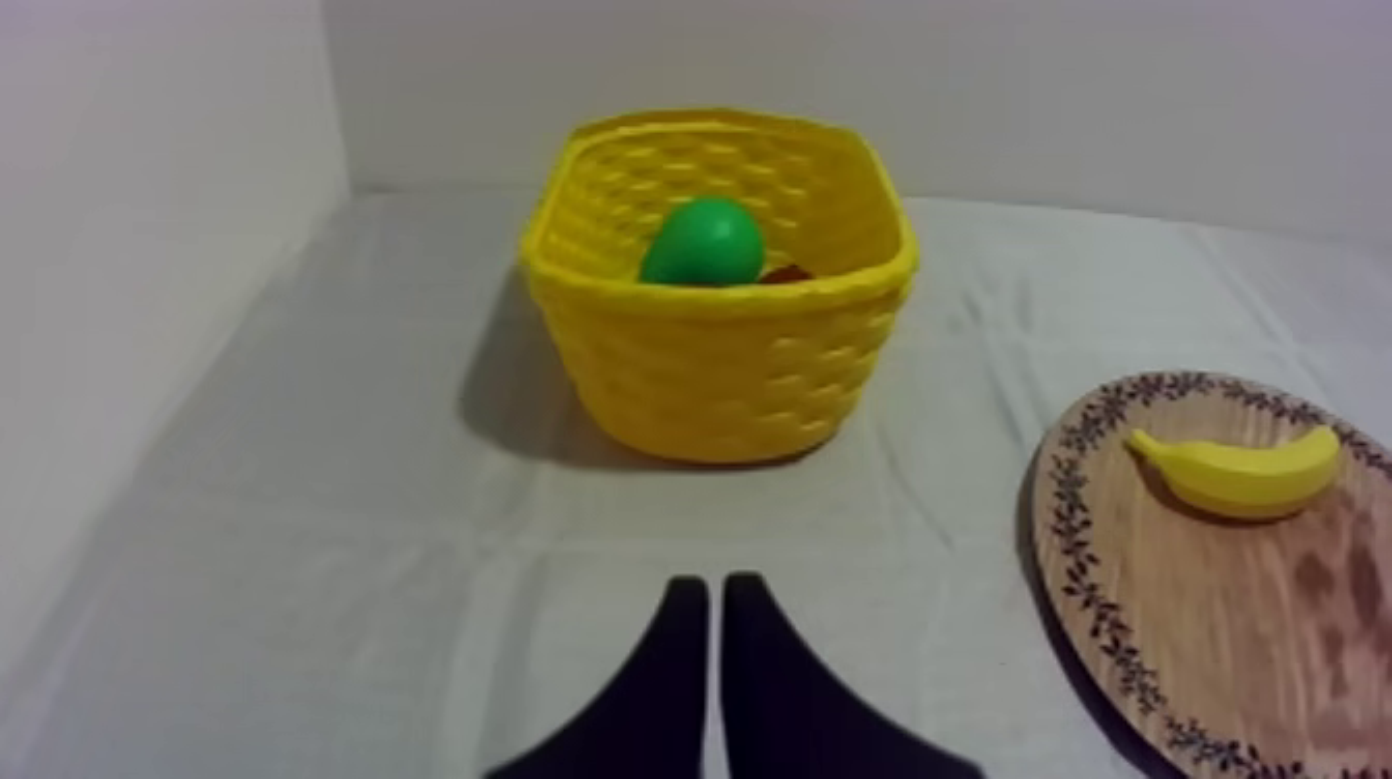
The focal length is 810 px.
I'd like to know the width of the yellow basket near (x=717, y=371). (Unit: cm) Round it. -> ~16 cm.
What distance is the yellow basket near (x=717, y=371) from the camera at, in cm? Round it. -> ~34 cm.
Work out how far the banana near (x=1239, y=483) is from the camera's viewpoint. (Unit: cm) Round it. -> ~33 cm.
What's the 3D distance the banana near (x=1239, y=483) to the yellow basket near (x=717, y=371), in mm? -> ~270 mm.
